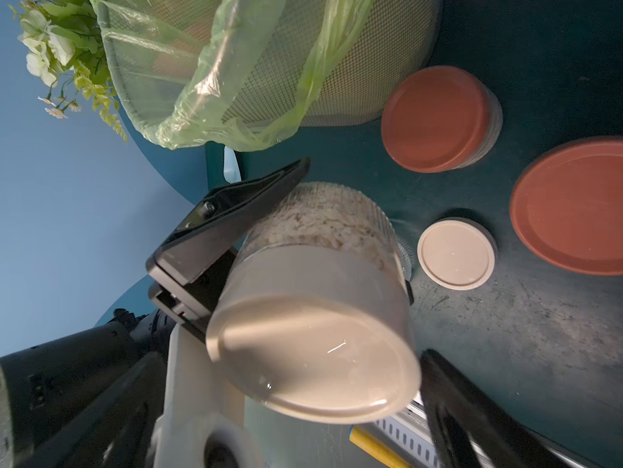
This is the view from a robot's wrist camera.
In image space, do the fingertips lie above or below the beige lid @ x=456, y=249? below
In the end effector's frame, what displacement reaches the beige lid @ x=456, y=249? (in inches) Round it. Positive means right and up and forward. [8, -3, 8]
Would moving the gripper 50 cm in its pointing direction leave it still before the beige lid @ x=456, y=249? no
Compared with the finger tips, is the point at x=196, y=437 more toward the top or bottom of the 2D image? bottom
